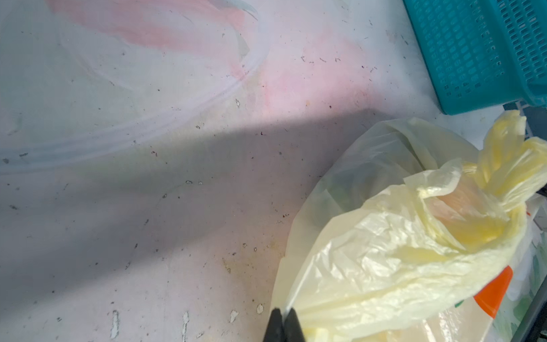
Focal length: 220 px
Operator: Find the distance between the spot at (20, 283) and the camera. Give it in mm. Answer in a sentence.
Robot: The range from the camera to the spot at (20, 283) is 143 mm.
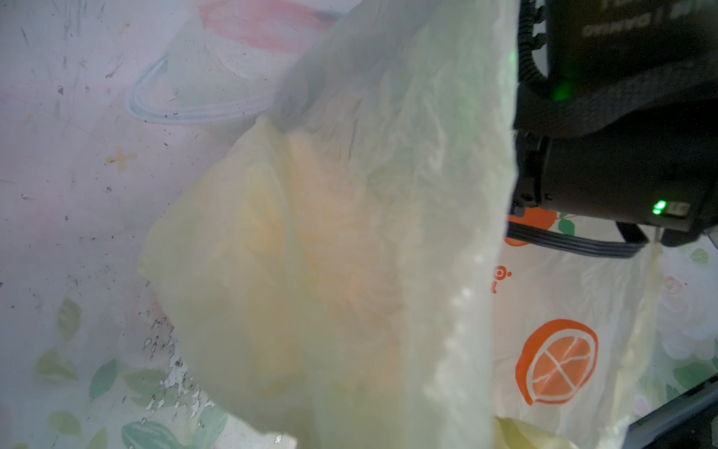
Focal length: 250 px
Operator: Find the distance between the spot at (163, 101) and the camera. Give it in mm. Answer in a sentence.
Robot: The range from the camera to the spot at (163, 101) is 255 mm.
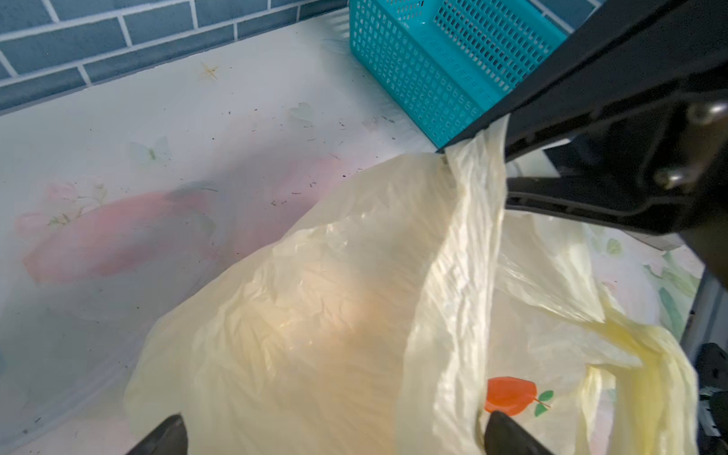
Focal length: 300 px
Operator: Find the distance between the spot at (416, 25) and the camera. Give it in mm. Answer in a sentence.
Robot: The range from the camera to the spot at (416, 25) is 622 mm.
